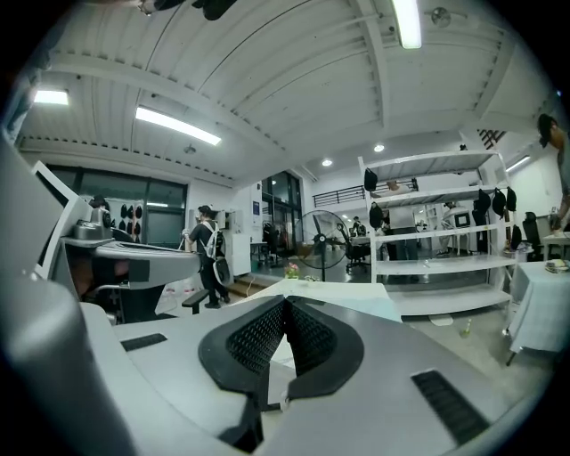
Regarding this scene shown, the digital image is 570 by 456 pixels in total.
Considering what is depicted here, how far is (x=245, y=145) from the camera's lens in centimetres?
223.4

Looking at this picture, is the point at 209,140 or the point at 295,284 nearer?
the point at 295,284

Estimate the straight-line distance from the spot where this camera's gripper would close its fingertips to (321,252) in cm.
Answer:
168.9

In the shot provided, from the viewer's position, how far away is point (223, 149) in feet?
7.354

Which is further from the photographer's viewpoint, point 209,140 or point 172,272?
point 209,140

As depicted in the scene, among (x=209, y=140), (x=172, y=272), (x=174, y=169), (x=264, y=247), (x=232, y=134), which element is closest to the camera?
(x=172, y=272)

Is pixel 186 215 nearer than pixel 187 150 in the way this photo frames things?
No

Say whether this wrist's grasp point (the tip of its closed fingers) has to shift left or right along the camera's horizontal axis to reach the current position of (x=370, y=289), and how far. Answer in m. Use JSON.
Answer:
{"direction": "right", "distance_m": 0.494}

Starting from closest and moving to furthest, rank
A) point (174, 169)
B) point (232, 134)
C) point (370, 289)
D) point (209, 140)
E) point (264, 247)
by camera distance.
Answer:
point (370, 289)
point (209, 140)
point (232, 134)
point (174, 169)
point (264, 247)

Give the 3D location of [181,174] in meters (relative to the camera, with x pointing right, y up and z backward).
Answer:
(-2.347, 1.275, -2.442)

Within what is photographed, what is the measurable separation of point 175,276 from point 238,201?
3.986 m

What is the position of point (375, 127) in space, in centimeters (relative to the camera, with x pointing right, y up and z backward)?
(145.8, 168.0, -163.0)

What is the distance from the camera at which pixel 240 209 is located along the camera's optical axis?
3803 millimetres

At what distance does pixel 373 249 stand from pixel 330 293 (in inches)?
36.70

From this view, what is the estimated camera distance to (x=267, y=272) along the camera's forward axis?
318.3 cm

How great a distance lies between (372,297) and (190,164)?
372.2cm

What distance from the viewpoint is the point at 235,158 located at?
2.586 meters

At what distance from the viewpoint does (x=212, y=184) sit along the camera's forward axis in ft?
10.303

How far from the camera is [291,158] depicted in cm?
254.4

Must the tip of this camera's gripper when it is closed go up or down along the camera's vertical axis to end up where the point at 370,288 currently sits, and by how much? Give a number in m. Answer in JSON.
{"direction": "down", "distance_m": 0.280}

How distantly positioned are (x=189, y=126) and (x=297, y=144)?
73.54 inches

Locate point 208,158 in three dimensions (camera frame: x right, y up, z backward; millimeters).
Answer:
(-1639, 1551, -2434)

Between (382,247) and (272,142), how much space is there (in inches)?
108.54

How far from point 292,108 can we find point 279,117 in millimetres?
248

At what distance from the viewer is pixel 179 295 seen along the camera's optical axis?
1938 millimetres

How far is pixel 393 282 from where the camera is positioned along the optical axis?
1712 mm

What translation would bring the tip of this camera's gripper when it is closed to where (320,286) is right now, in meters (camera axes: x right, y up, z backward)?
(0.227, -0.304, -0.708)
